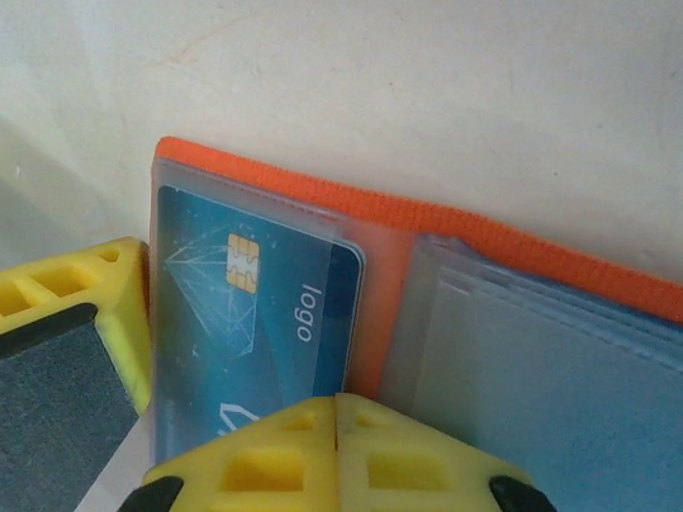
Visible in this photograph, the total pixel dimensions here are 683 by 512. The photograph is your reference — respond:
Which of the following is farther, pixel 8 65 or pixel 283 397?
pixel 8 65

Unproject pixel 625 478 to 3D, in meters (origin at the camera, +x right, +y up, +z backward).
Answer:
(0.041, -0.032, -0.073)

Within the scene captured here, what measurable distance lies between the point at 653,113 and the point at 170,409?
120 mm

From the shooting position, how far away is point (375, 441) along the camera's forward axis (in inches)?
2.91

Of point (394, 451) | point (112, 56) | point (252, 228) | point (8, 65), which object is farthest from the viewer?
point (8, 65)

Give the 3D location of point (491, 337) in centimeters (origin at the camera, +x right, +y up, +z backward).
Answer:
(2.3, -1.3, -7.9)

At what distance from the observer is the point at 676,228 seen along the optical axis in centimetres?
6.6

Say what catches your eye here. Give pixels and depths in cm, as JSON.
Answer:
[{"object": "card holder", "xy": [307, 186], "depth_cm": 9.3}, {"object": "teal credit card", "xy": [250, 320], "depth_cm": 10.4}]

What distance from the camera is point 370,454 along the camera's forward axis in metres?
0.072

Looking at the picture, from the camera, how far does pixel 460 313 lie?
0.264ft

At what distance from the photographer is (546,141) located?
0.236ft

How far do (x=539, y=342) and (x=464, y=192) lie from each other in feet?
0.084

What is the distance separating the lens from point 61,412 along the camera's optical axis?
0.094m

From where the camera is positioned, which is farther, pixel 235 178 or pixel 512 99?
pixel 235 178

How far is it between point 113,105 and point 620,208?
0.114 metres

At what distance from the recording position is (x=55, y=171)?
0.472ft

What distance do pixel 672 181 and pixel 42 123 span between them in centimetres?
15.5

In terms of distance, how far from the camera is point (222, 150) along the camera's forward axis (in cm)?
10.6
